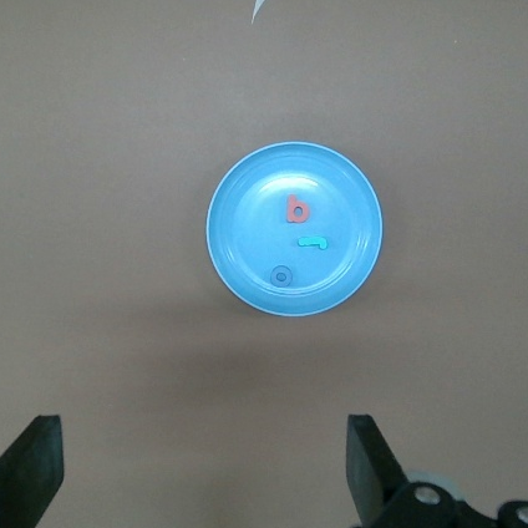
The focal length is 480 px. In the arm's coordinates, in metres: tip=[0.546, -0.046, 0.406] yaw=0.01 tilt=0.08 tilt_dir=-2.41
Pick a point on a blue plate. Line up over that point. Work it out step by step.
Blue plate: at (245, 252)
Going straight down, the gripper lands at: (248, 248)
Gap right in the image ≈ -0.002 m
Gap up in the image ≈ -0.004 m
Image right, in the arm's axes = (cos(yaw), sin(yaw)) = (cos(0.01), sin(0.01)) = (1.000, 0.010)
Image up, in the arm's axes = (-sin(yaw), cos(yaw)) = (-0.010, 1.000)
Move = gap right * image right + gap up * image up = -0.002 * (1.000, 0.010) + (-0.004) * (-0.010, 1.000) = (-0.002, -0.004) m
New position = tip + move = (0.546, -0.046) + (-0.002, -0.004) = (0.544, -0.050) m
Length of the move = sqrt((-0.002)^2 + (-0.004)^2) = 0.004 m
Lined up already (within 0.02 m)? 0.004 < 0.02, so yes
